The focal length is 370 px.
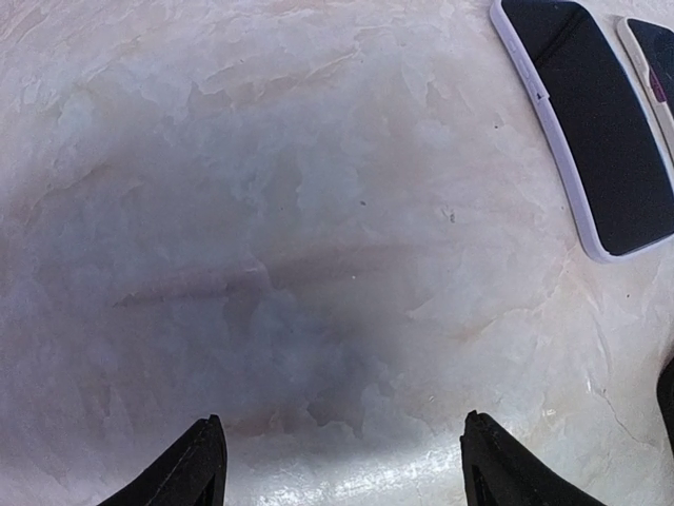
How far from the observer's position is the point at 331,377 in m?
0.138

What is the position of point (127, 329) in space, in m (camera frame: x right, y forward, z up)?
(-0.089, 0.139, -0.032)

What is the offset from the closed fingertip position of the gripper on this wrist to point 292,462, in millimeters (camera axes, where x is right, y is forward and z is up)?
(-20, 38, -33)

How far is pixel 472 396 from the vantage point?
13.8 cm

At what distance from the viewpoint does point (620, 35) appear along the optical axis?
165 millimetres

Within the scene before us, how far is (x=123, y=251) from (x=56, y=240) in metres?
0.043

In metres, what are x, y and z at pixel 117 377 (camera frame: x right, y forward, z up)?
(-0.095, 0.135, -0.054)

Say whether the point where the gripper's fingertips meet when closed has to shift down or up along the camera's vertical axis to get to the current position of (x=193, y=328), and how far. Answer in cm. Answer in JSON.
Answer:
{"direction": "up", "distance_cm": 2.1}

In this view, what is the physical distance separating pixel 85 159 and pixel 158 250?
6.6 cm

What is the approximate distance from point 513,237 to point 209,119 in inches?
5.62

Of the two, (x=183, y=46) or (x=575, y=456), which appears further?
(x=183, y=46)

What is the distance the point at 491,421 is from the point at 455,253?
3.01 inches

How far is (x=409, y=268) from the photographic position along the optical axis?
5.69 inches

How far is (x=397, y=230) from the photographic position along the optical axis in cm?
14.7

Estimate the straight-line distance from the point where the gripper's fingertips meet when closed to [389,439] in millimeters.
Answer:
50

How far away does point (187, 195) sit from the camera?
0.483 ft

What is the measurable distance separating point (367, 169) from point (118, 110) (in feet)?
0.413

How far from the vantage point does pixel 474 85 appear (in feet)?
0.517

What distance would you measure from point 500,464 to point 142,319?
0.456ft

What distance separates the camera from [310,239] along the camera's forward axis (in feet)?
0.477

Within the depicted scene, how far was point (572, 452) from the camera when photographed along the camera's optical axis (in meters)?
0.134

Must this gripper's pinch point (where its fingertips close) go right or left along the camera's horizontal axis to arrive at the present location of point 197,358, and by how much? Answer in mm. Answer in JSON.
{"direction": "left", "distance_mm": 57}

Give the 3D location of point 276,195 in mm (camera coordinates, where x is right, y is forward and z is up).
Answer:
(-25, 148, 23)
